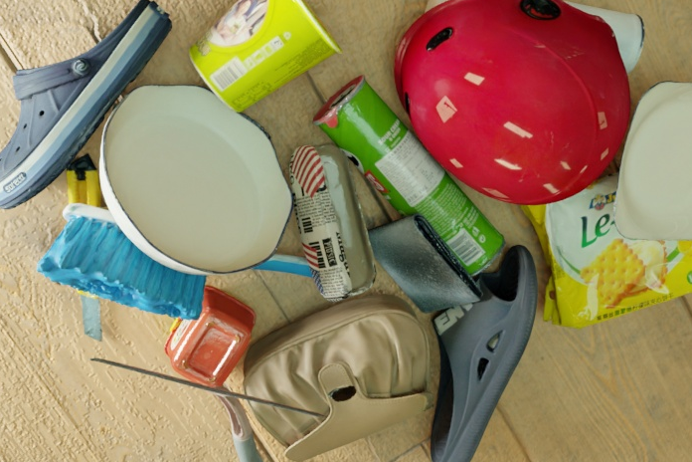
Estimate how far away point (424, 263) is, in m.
0.96
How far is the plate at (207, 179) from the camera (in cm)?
88.4
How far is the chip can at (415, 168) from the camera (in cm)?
95.9
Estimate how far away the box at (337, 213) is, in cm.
93.7
